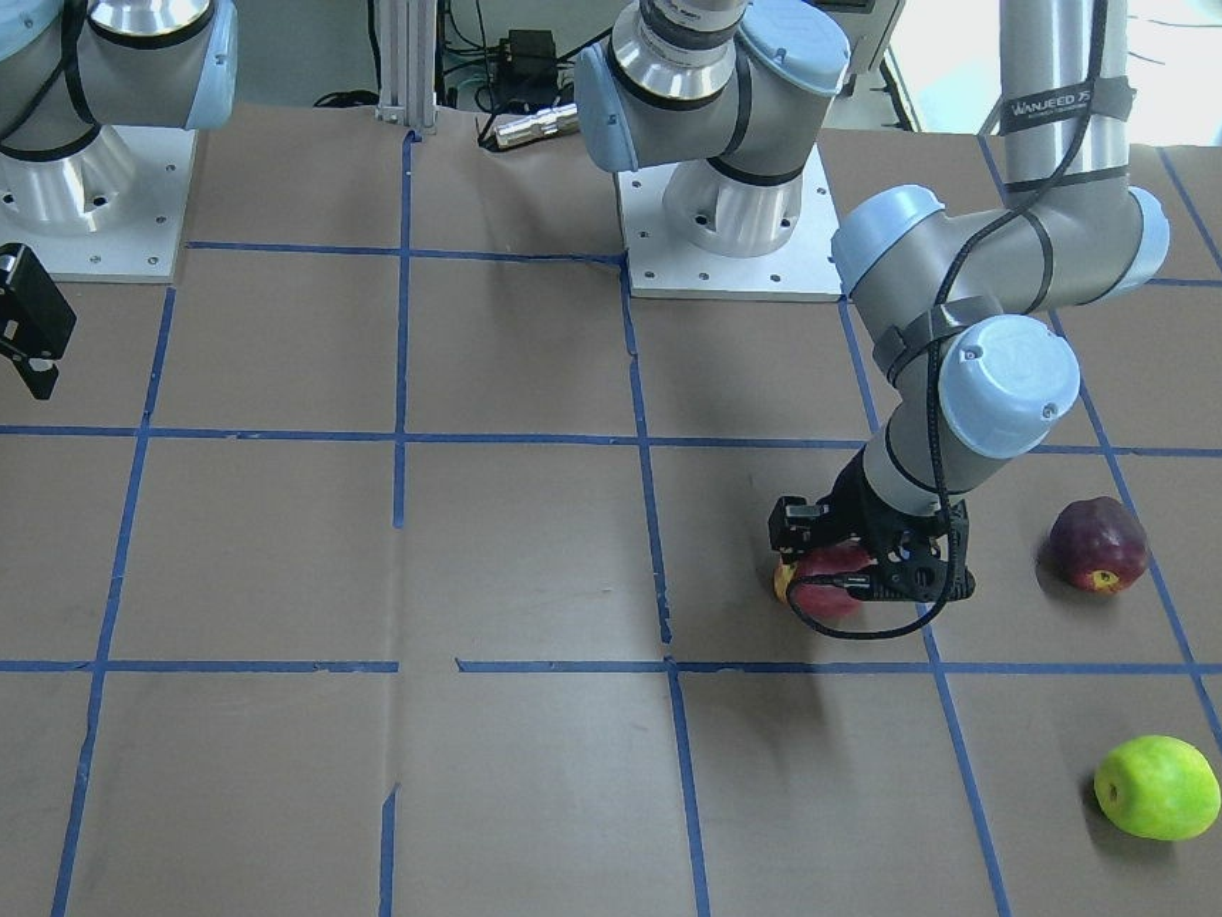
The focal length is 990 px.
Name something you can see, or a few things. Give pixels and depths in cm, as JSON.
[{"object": "dark red apple", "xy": [1097, 543], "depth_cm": 87.2}, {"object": "green apple", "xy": [1153, 788], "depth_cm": 76.2}, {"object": "aluminium frame post", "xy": [407, 29], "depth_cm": 108.9}]
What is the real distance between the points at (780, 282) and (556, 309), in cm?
25.0
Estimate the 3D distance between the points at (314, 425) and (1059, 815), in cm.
74.0
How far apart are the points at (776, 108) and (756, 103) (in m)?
0.02
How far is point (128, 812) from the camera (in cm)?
78.4
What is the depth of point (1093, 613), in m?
0.91
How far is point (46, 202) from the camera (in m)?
1.04
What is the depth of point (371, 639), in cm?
86.5
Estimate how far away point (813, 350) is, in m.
1.05
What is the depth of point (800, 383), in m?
1.03
